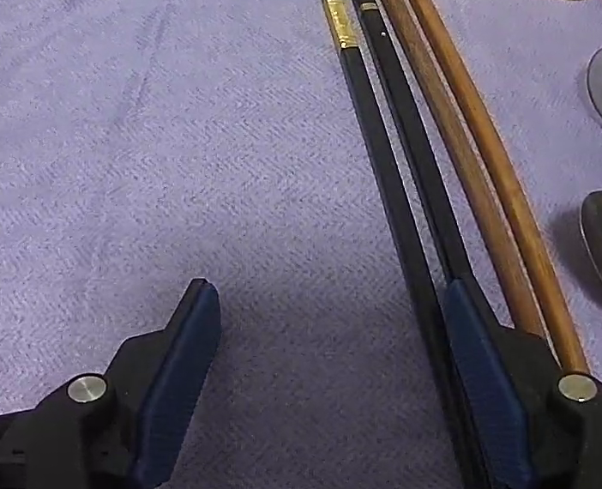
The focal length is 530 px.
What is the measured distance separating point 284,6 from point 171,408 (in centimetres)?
15.7

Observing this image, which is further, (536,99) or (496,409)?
(536,99)

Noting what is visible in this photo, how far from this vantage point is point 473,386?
0.310 ft

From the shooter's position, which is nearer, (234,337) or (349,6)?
(234,337)

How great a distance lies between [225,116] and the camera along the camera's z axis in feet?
0.530

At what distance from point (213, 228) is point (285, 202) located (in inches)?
0.84

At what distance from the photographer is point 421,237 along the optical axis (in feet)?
0.464

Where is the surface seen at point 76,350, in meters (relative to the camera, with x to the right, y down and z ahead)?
(-0.057, 0.029, 0.125)

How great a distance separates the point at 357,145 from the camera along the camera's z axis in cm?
15.7

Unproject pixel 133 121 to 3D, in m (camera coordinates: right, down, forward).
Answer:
(-0.054, -0.038, 0.160)

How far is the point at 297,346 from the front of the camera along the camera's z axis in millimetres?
127

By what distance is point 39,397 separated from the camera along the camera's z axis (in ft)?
0.386

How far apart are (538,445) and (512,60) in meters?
0.152

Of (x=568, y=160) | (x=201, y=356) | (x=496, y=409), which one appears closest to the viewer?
(x=496, y=409)

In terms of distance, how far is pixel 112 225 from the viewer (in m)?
0.142

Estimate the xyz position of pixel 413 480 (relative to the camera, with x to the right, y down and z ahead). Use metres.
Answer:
(0.025, 0.055, 0.111)

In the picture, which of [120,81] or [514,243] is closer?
[514,243]

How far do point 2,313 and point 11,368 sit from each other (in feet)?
0.054

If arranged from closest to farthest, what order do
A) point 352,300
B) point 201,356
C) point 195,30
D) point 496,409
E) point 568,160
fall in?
point 496,409
point 201,356
point 352,300
point 568,160
point 195,30

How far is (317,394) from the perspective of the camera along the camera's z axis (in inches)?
4.79

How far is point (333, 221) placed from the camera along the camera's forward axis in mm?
144

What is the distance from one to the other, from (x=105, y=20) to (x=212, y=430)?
0.518 feet
